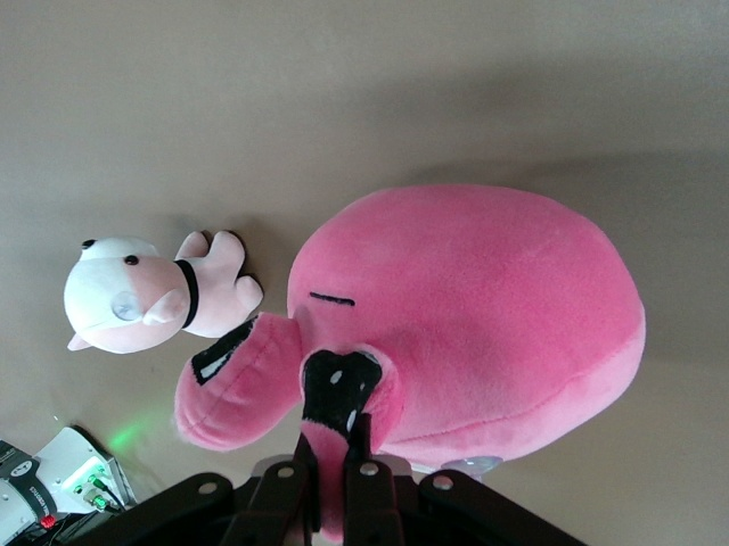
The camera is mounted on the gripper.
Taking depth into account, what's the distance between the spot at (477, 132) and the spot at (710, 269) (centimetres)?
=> Approx. 18.4 cm.
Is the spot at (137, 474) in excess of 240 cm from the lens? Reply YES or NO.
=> NO.
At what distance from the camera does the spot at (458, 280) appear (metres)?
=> Approx. 0.197 m.
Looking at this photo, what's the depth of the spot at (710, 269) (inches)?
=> Approx. 11.6 in.
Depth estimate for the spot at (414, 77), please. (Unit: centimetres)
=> Approx. 33.2 cm.
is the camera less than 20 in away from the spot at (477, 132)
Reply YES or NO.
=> YES.
